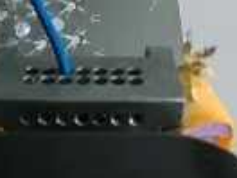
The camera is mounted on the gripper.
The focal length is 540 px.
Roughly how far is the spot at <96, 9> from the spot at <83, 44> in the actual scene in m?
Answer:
The distance is about 0.02 meters.
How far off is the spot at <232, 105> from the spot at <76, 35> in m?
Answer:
My estimate is 0.10 meters.
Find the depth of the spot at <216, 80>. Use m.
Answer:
It's 0.33 meters away.
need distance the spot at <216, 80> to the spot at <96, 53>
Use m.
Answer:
I'd say 0.07 meters.
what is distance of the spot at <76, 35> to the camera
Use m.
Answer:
It's roughly 0.31 meters from the lens.
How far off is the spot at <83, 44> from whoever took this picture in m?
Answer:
0.31 meters from the camera.
